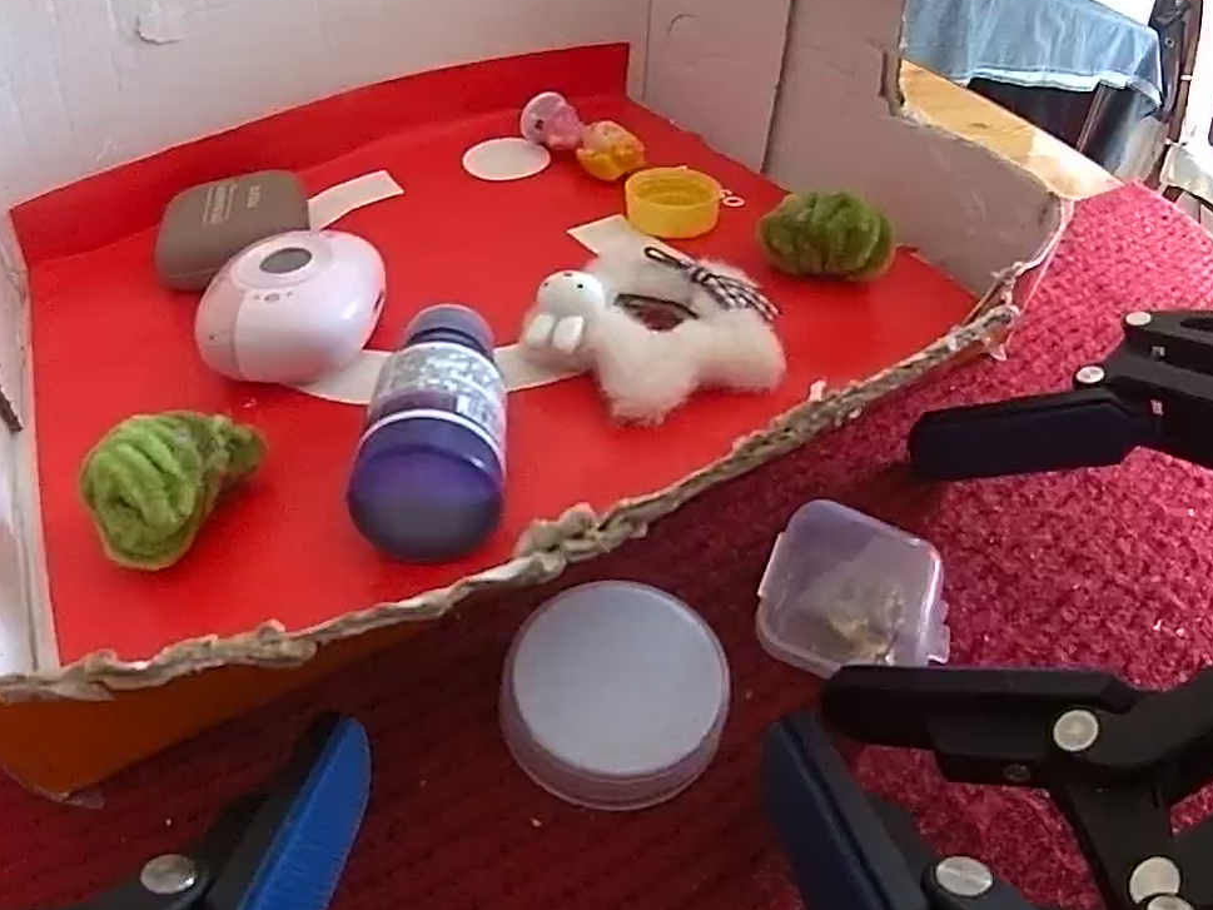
### Would the grey case at pixel (229, 225) be in the half of this photo touching the neighbouring image if the neighbour went on the left?
yes

### Measuring in pixels up from the bottom edge of the photo, is the blue bottle at pixel (429, 432) at a lesser height than the pale lid?
no

### If the arm was aimed at the blue bottle at pixel (429, 432) but stopped at the pale lid, on which side of its target did it miss, right or left?
right

### If I'm facing the camera, should I look to my left or right of the white fluffy toy to find the blue bottle at pixel (429, 432)?
right

